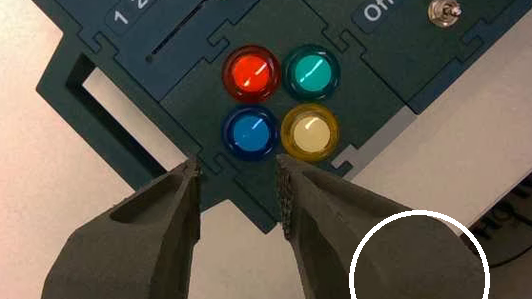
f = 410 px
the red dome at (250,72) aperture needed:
3 centimeters
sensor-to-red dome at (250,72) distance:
23 centimeters
